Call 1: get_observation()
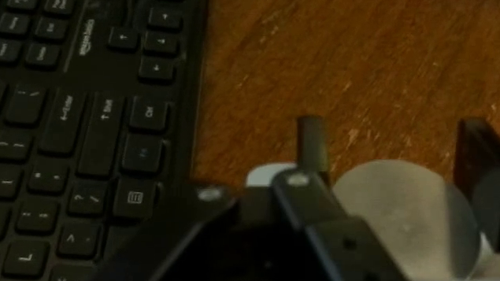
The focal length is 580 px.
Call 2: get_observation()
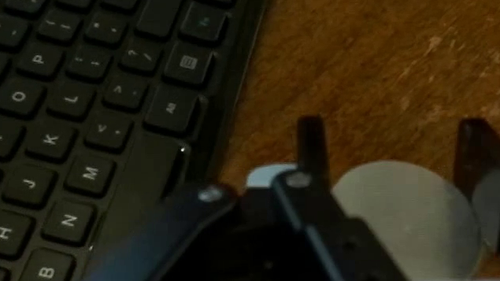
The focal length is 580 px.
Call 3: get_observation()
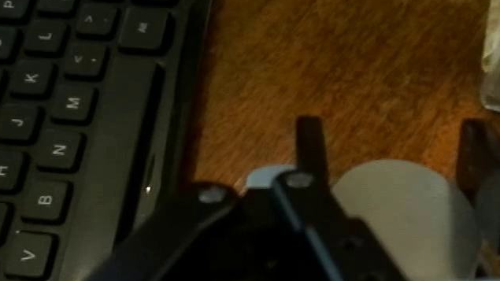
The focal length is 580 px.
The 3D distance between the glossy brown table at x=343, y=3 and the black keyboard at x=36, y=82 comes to 12.8 centimetres.
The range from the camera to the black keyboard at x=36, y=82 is 22.6 centimetres.
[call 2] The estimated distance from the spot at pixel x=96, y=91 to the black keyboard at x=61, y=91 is 1.4 centimetres.
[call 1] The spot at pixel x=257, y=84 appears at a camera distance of 33.1 centimetres.
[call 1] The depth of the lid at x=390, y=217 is 15.9 centimetres.
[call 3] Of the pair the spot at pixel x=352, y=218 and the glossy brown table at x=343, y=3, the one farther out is the glossy brown table at x=343, y=3.
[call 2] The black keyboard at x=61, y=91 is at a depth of 23.5 centimetres.
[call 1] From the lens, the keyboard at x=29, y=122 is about 27.9 centimetres away.
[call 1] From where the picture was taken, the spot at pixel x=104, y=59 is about 31.0 centimetres away.
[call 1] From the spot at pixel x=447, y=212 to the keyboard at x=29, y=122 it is 20.0 centimetres.
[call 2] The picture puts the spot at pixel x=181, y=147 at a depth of 23.1 centimetres.
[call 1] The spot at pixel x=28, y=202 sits 25.7 centimetres from the camera.
